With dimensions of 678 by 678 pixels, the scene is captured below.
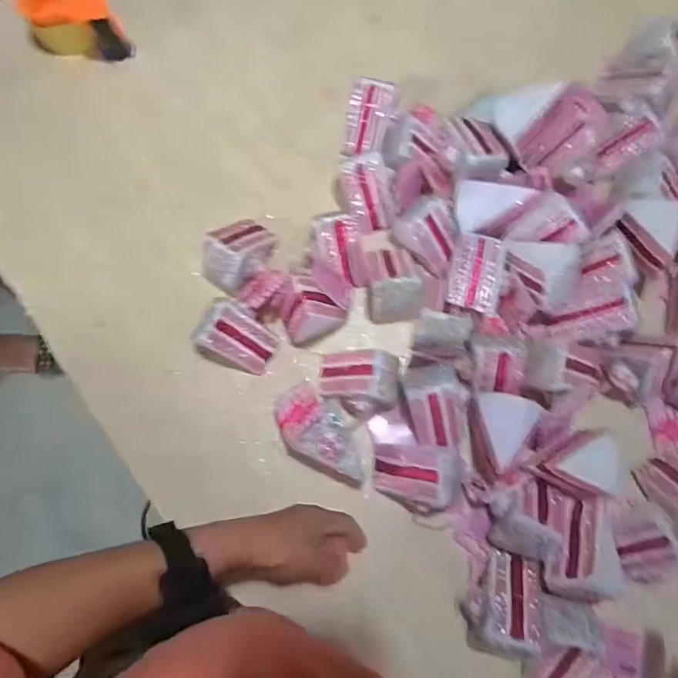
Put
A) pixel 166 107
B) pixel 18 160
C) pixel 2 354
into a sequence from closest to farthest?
pixel 18 160 < pixel 166 107 < pixel 2 354

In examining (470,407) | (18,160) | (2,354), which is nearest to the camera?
(470,407)

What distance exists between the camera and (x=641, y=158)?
2.044ft

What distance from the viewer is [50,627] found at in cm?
35.2

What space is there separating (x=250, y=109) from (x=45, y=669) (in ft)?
2.137

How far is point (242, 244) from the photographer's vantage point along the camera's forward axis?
1.971 feet

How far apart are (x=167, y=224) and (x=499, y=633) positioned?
61.1 centimetres

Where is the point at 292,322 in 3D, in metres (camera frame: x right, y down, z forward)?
(-0.055, -0.020, 0.613)

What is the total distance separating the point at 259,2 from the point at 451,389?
24.23 inches

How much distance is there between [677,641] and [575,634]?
0.152m

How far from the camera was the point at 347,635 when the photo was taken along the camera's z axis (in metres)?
0.550

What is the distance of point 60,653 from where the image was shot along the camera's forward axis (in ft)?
1.164

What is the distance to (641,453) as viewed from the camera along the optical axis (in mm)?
599

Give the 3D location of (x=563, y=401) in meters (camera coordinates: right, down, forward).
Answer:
(0.236, 0.066, 0.547)

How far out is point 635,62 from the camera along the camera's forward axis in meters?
0.672

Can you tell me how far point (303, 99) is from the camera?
0.713 meters

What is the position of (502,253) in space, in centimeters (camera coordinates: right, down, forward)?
(18.5, -9.6, 58.8)

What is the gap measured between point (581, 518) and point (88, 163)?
72.3 centimetres

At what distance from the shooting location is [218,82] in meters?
0.721

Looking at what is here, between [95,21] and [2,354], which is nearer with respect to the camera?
[95,21]

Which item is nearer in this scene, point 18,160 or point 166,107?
point 18,160

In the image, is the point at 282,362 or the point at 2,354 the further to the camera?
the point at 2,354

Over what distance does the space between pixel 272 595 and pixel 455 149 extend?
550 millimetres
